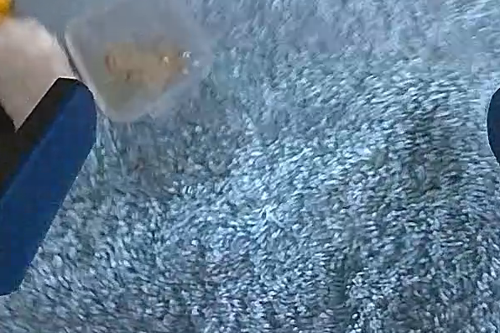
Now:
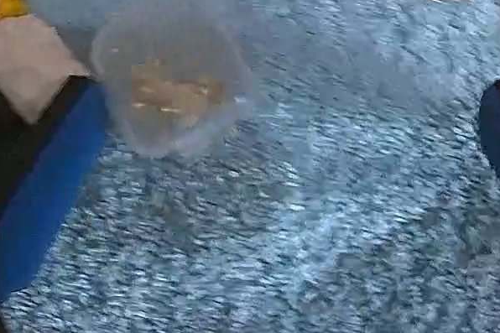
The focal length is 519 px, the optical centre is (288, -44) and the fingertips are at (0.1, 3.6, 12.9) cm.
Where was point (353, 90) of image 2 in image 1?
[298, 48]
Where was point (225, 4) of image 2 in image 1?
out of view
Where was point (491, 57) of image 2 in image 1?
[424, 13]
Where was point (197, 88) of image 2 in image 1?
[162, 58]
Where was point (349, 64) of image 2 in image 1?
[294, 26]
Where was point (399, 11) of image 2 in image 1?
out of view
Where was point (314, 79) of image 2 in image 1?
[263, 41]
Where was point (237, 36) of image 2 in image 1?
[195, 11]
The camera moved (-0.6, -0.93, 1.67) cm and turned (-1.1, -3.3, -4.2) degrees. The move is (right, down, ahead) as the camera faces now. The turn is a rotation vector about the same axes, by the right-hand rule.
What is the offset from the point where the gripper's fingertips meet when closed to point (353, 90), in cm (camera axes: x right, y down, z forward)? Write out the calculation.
Same point in image 1: (298, 48)
Lens distortion: small
Without the rotation = (298, 48) rotated by (1.1, 3.3, 4.2) degrees = (321, 40)
Shift in y = 40 - 90 = -50 px
Pixels from centre = 40 - (-44) = 84 px
Depth = (focal length * move down - pixels from centre * move ahead) / shift = (519 * (-0.93) - 84 * 1.67) / (-50) = (-482.67 - 140.28) / (-50) = -622.95 / (-50) = 12.5 cm
Right of the camera = (x - centre x) * depth / focal length = (353 - 288) * 12.5 / 519 = 1.6 cm
Down from the camera = (y - centre y) * depth / focal length = (90 - (-44)) * 12.5 / 519 = 3.2 cm
From the fingertips = (right, down, depth) - fingertips = (1.6, 3.2, 12.5) - (0.1, 3.6, 12.9) = (1.5, -0.4, -0.4) cm
Between the fingers? yes
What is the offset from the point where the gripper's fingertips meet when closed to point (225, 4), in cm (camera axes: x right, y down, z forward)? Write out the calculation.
Same point in image 1: out of view, so can't triangulate
Estimated depth: about 12.6 cm
Right of the camera = (x - centre x) * depth / focal length = (225 - 288) * 12.6 / 519 = -1.5 cm
Down from the camera = (y - centre y) * depth / focal length = (4 - (-44)) * 12.6 / 519 = 1.2 cm
From the fingertips = (right, down, depth) - fingertips = (-1.5, 1.2, 12.6) - (0.1, 3.6, 12.9) = (-1.6, -2.4, -0.3) cm
Between the fingers? no
